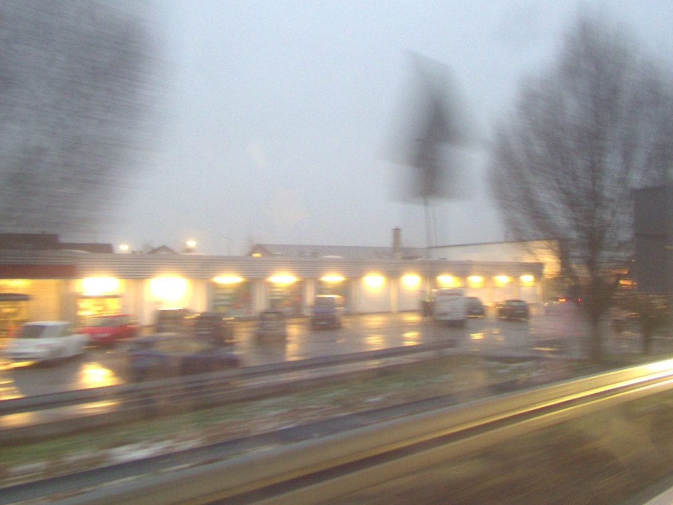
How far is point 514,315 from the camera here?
41.7m

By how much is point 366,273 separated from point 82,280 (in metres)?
24.3

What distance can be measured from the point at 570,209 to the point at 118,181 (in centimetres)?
914

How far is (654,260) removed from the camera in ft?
33.6

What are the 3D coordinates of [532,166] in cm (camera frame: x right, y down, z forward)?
(389, -163, 1200)

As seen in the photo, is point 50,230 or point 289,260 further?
point 289,260

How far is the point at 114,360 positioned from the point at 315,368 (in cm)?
656

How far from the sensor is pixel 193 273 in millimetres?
41098

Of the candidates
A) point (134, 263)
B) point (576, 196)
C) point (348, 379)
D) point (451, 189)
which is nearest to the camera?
point (451, 189)

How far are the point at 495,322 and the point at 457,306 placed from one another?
3.60 meters

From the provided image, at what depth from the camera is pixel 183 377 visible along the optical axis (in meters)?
14.3

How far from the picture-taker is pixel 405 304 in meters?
56.0

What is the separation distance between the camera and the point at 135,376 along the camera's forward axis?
15.0 metres

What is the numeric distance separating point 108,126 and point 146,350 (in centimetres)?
1078

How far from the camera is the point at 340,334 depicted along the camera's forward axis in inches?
1231

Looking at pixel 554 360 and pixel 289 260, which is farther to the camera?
pixel 289 260

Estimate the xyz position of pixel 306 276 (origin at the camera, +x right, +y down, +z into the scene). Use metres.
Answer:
(-2.47, 1.87, 48.15)

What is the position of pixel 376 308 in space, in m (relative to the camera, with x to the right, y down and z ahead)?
(3.59, 4.94, 53.46)

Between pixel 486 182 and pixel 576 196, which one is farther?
pixel 486 182

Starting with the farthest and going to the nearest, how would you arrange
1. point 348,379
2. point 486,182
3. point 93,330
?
point 93,330 → point 348,379 → point 486,182

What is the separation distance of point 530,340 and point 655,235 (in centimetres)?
1824

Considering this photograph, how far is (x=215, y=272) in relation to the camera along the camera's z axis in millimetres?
42247

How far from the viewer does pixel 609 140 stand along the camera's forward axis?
11.7m
